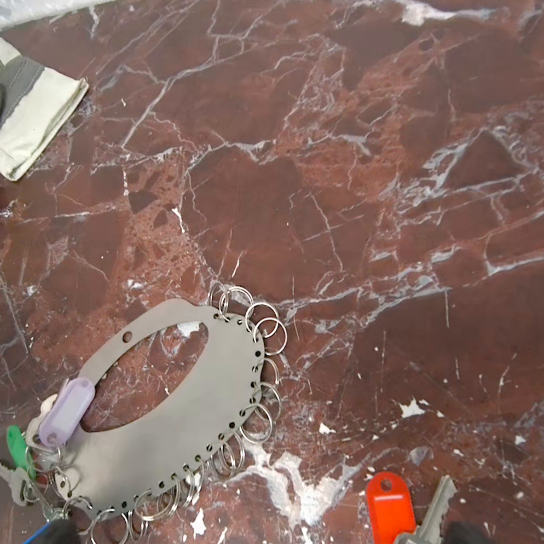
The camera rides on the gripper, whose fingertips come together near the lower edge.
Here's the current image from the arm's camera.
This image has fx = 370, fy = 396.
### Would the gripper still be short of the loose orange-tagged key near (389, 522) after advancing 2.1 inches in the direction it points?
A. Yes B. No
A

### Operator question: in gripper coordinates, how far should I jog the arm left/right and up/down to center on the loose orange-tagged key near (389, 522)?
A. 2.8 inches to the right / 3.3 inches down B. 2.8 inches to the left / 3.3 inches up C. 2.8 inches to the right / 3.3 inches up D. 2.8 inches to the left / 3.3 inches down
A

